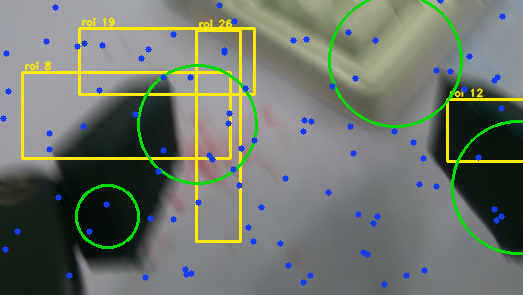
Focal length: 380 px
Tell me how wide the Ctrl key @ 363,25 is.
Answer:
22 mm
